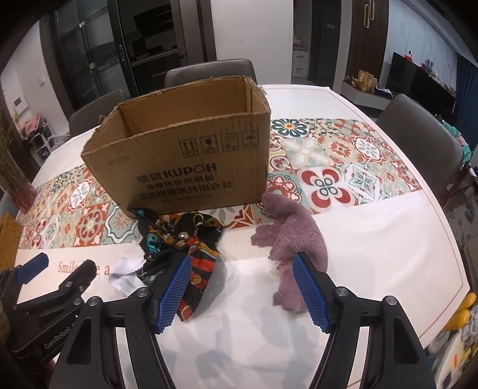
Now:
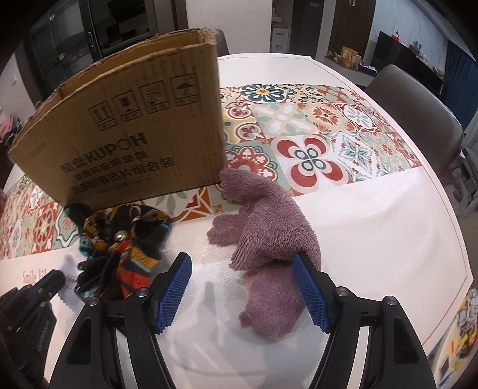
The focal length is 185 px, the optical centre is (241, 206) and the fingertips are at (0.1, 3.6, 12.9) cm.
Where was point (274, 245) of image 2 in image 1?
[297, 243]
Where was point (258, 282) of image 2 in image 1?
[288, 270]
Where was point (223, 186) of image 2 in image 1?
[263, 205]
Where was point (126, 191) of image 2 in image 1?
[188, 202]
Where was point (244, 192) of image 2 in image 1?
[280, 210]
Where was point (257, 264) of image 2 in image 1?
[286, 256]
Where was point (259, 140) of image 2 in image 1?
[287, 170]
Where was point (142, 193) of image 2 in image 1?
[200, 205]
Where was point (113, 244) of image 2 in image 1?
[179, 241]
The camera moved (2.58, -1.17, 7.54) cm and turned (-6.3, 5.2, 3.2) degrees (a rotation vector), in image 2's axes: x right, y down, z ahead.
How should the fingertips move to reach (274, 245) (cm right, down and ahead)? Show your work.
Match in image 1: (297, 243)
Lens distortion: small
With the camera's turn undone = (297, 243) rotated by (6.3, -5.2, -3.2) degrees = (280, 219)
Parallax in y = 219 - 245 = -26 px
Pixels from centre = 219 - 206 = 13 px
Depth = (focal length * move down - pixels from centre * move ahead) / parallax = (185 * (-1.17) - 13 * 7.54) / (-26) = (-216.45 - 98.02) / (-26) = -314.47 / (-26) = 12.1 cm
Right of the camera = (x - centre x) * depth / focal length = (274 - 241) * 12.1 / 185 = 2.2 cm
Down from the camera = (y - centre y) * depth / focal length = (245 - 206) * 12.1 / 185 = 2.6 cm
Offset = (right, down, depth) - fingertips = (2.2, 2.6, 12.1) - (0.1, 3.6, 12.9) = (2.1, -1.0, -0.8) cm
Between the fingers? maybe
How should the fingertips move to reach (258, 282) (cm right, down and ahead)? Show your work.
Match in image 1: (288, 270)
Lens distortion: small
With the camera's turn undone = (288, 270) rotated by (6.3, -5.2, -3.2) degrees = (272, 245)
Parallax in y = 245 - 282 = -37 px
Pixels from centre = 245 - 206 = 39 px
Depth = (focal length * move down - pixels from centre * move ahead) / parallax = (185 * (-1.17) - 39 * 7.54) / (-37) = (-216.45 - 294.06) / (-37) = -510.51 / (-37) = 13.8 cm
Right of the camera: about 1.3 cm
Down from the camera: about 6.1 cm
Offset = (right, down, depth) - fingertips = (1.3, 6.1, 13.8) - (0.1, 3.6, 12.9) = (1.2, 2.5, 0.9) cm
Between the fingers? no
